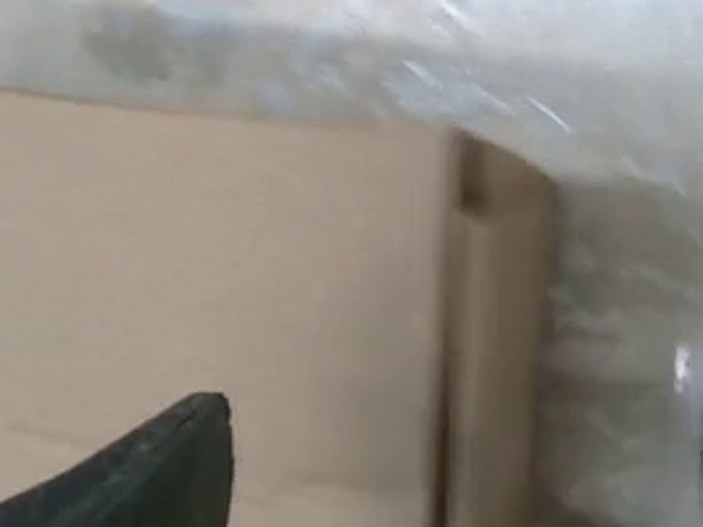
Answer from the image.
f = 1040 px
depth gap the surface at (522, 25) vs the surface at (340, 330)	3.4 centimeters.
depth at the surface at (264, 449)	19.5 centimeters.
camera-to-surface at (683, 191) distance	20.1 centimeters.
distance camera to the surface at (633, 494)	21.2 centimeters.
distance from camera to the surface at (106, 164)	20.5 centimeters.
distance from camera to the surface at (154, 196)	20.1 centimeters.
